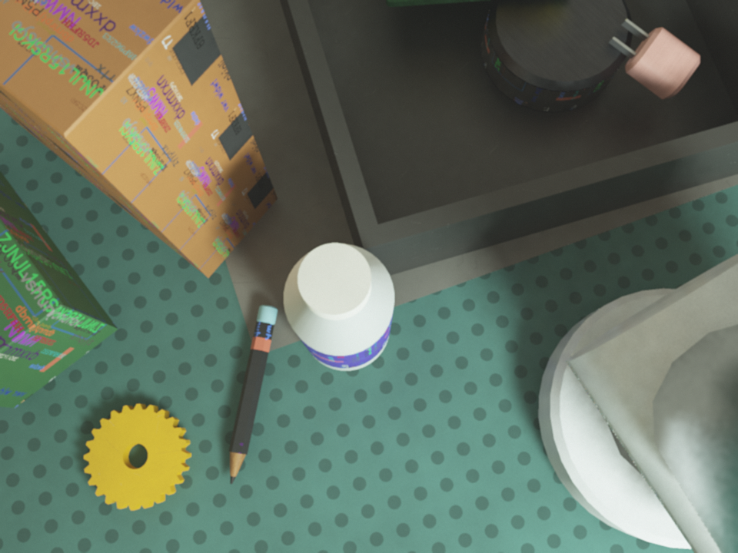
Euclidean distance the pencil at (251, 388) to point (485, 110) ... 21.9 centimetres
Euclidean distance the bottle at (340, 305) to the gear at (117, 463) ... 18.5 centimetres
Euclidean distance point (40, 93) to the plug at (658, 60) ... 32.1 centimetres
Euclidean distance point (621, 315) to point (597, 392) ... 8.5 centimetres
